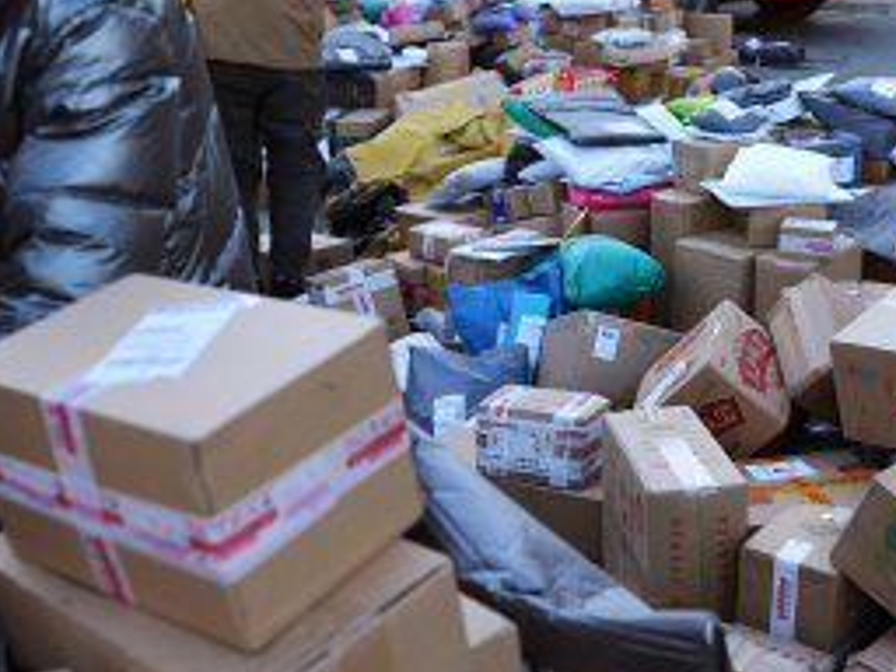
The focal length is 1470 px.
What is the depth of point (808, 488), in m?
3.54
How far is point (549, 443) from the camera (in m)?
3.54
